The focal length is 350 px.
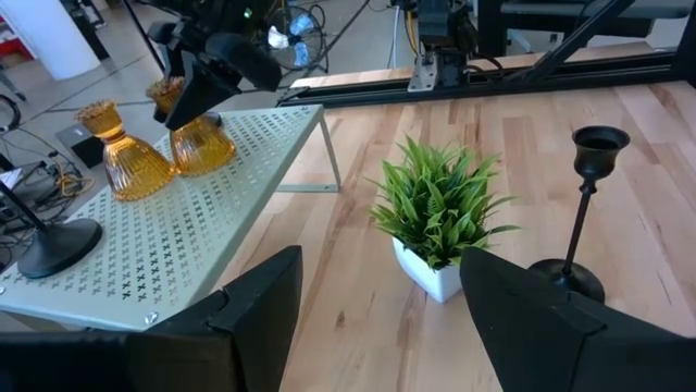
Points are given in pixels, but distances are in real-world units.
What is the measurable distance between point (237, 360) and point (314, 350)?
311mm

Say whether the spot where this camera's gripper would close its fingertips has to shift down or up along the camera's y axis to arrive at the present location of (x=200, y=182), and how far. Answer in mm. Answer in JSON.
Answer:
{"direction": "up", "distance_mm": 37}

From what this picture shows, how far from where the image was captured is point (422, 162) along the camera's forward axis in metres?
0.29

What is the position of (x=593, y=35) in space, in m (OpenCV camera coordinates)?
(0.382, -0.259, 0.549)

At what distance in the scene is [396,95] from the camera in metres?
0.69

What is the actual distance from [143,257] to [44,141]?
3944 mm

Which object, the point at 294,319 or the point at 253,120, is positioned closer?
the point at 294,319

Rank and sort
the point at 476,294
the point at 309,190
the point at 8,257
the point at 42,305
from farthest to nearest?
the point at 8,257
the point at 309,190
the point at 42,305
the point at 476,294

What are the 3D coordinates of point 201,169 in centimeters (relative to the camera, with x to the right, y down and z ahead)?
(-15.9, -3.2, 37.4)

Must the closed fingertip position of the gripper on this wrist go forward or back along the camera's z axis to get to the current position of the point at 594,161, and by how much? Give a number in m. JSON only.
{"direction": "forward", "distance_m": 0.124}

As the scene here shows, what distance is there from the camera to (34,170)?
271.7 cm

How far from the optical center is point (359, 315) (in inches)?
14.40

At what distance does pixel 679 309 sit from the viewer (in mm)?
303

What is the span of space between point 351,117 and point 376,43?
3270 millimetres

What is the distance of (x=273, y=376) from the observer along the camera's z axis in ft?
0.27

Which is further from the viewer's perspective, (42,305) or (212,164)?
(212,164)

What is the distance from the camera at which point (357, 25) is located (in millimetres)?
4284

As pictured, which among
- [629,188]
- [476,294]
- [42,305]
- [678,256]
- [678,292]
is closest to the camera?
[476,294]

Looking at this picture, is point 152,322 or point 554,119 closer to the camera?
point 152,322

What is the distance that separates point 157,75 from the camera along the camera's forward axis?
4.29 metres

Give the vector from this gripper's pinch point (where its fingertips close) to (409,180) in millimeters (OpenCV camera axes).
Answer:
(38, -35, 183)

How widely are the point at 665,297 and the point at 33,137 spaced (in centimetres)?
452.0

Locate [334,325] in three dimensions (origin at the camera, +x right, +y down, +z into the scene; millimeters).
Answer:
(-17, 129, 363)

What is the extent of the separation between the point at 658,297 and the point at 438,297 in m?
0.19

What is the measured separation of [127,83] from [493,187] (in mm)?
5030

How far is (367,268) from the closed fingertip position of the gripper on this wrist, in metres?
0.31

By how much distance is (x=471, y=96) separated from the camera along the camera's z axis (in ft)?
2.15
